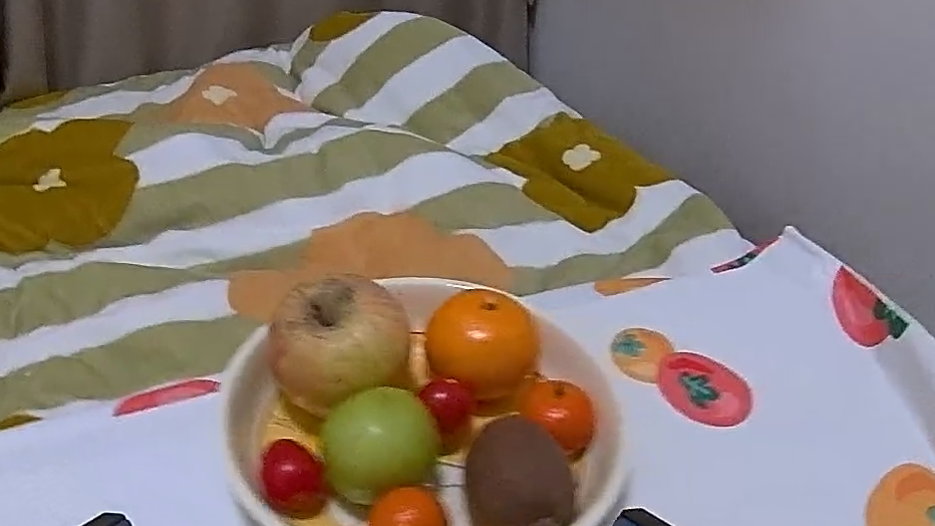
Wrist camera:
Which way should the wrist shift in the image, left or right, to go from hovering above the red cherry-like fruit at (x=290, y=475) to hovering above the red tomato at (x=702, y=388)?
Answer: right
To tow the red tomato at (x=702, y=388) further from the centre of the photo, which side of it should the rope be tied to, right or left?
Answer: right
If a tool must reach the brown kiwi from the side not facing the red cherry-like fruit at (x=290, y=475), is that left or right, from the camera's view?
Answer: right
